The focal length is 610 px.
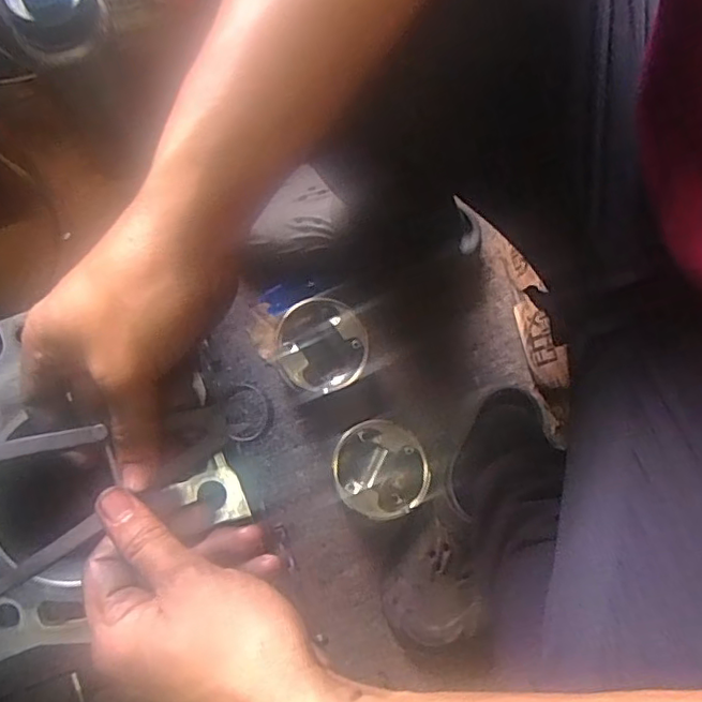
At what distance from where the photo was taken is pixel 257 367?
649mm

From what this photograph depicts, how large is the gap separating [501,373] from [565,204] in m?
0.305

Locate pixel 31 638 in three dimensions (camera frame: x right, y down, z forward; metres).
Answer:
(-0.163, 0.146, 0.298)

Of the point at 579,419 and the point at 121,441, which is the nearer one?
the point at 121,441

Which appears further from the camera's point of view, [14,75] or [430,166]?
[14,75]

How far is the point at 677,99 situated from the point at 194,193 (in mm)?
228

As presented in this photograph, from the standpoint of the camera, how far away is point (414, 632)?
1.930ft

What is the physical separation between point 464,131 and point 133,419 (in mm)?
284

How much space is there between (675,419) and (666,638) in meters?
0.109

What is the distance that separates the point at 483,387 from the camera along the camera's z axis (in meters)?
0.667

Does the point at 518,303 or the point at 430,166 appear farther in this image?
the point at 518,303

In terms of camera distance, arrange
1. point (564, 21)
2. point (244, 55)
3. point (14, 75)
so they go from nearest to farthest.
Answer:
point (244, 55) < point (564, 21) < point (14, 75)

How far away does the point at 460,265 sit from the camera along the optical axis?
2.259ft

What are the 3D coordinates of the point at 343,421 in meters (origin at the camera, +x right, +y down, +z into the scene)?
(-0.010, 0.075, 0.658)

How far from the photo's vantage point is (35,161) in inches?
25.45

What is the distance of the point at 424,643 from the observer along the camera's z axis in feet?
1.937

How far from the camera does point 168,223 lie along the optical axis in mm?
244

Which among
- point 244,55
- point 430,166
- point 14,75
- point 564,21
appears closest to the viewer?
point 244,55

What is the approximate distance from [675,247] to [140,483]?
0.944 ft

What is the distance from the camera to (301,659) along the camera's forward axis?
0.759 ft

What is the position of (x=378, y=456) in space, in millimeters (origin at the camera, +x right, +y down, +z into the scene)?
(24, 100, 592)

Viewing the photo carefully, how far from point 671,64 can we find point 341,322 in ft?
1.152

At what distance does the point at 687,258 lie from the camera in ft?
1.050
